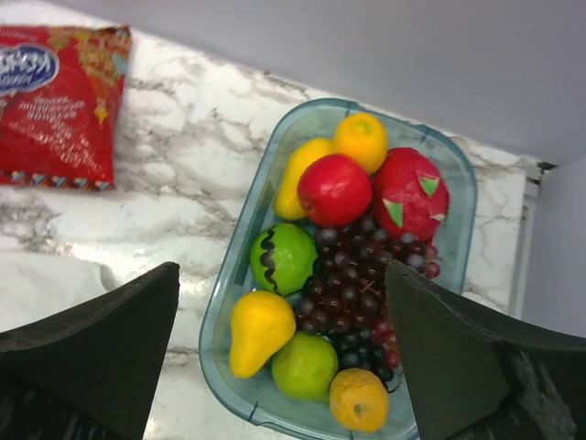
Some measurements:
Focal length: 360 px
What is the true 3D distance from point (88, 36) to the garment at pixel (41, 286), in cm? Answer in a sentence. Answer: distance from point (88, 36) to the garment at pixel (41, 286) is roughly 33.1cm
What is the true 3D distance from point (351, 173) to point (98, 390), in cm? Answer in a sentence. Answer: distance from point (351, 173) to point (98, 390) is roughly 31.6cm
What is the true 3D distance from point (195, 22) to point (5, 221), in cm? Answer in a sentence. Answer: distance from point (195, 22) to point (5, 221) is roughly 35.6cm
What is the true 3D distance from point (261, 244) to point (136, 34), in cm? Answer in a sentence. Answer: distance from point (261, 244) to point (136, 34) is roughly 38.6cm
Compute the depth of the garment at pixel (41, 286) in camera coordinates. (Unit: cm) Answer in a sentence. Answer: The z-distance from the camera to the garment at pixel (41, 286) is 43.0cm.
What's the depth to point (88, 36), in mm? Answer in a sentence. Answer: Seen from the camera, point (88, 36) lies at a depth of 476mm.
